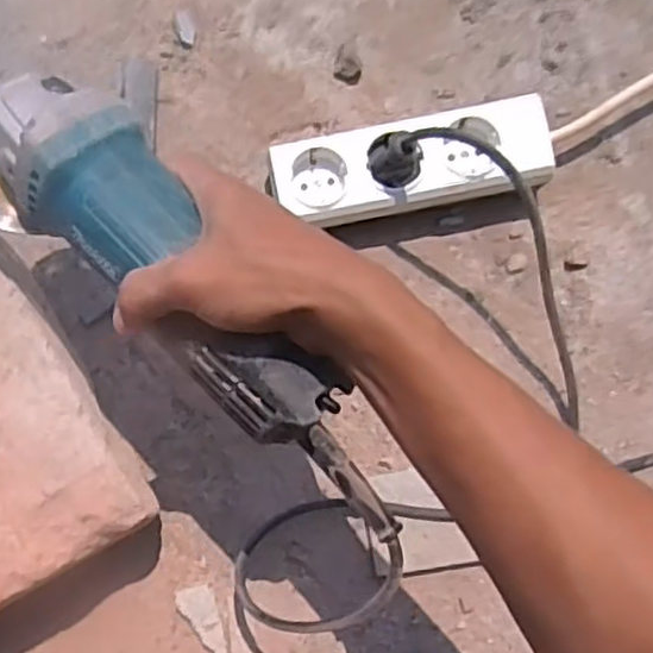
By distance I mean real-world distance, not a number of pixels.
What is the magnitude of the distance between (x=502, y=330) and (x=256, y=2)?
0.307 metres

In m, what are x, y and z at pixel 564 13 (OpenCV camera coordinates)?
(0.170, -0.225, 0.651)

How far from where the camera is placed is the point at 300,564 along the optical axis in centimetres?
55.5

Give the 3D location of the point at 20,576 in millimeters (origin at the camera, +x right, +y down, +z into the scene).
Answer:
(-182, 149, 445)

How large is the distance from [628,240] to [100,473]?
405 mm

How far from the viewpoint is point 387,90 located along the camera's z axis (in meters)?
0.629

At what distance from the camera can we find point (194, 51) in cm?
62.9

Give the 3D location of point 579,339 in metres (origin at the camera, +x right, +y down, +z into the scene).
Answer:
(0.176, 0.014, 0.602)

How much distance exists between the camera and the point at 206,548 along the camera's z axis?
55.1 centimetres

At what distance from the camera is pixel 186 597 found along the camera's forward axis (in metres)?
0.530

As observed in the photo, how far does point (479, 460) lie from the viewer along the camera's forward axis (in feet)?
1.020

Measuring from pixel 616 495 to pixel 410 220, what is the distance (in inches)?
13.28

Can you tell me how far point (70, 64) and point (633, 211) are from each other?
0.429 meters

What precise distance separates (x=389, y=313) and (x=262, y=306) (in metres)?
0.055

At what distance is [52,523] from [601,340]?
0.399 meters

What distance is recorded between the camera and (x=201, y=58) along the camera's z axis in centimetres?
62.9

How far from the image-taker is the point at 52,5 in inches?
24.73

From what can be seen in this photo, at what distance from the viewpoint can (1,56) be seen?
0.614 m
